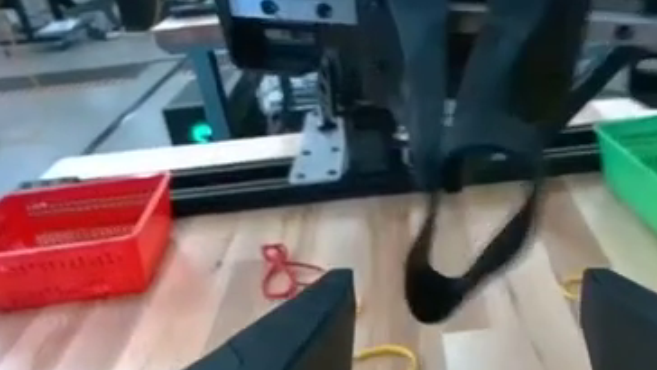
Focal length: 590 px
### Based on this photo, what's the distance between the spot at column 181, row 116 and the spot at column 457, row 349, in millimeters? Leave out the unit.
1849

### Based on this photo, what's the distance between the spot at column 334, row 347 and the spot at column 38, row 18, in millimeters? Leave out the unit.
6545

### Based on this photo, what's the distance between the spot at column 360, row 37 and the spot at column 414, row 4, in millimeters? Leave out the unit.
32

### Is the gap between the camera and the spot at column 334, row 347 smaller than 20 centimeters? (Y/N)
Y

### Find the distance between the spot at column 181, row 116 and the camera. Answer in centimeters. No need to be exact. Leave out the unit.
209

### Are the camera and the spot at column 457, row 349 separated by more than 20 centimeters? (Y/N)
Y

